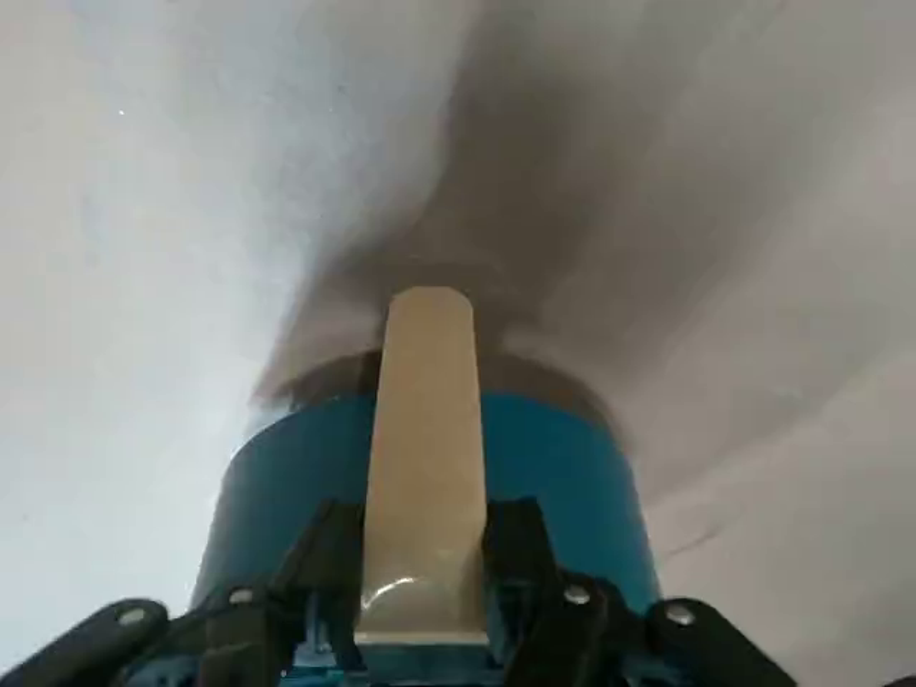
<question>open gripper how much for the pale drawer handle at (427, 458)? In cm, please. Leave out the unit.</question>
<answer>2.8</answer>
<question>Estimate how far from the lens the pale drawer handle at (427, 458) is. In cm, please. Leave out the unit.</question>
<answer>13.9</answer>
